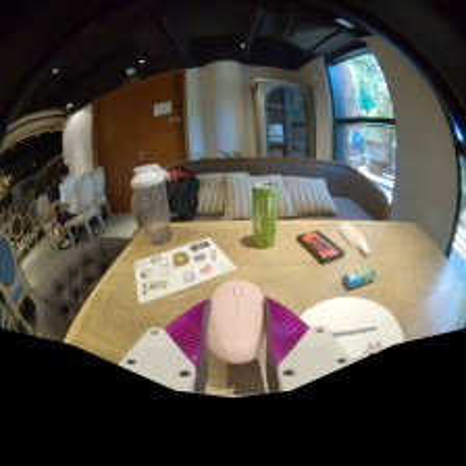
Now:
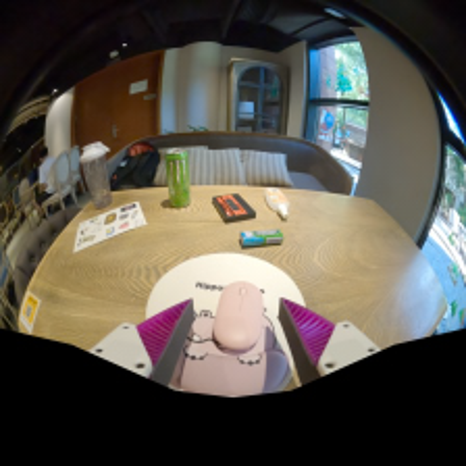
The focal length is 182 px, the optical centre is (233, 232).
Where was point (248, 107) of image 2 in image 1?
[277, 129]
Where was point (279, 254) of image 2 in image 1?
[375, 292]
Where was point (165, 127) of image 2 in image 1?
[194, 151]
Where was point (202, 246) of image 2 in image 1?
[313, 293]
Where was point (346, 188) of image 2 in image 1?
[385, 211]
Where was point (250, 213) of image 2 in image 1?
[340, 252]
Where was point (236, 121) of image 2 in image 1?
[267, 145]
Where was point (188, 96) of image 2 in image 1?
[215, 119]
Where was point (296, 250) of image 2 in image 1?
[384, 285]
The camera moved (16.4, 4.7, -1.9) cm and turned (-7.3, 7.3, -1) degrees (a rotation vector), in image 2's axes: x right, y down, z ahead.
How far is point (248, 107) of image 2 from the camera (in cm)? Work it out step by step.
In image 1: (277, 129)
Lens distortion: too large to triangulate
Estimated depth: about 205.8 cm
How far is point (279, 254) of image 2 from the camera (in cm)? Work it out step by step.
In image 1: (375, 292)
Lens distortion: too large to triangulate
Estimated depth: about 33.6 cm
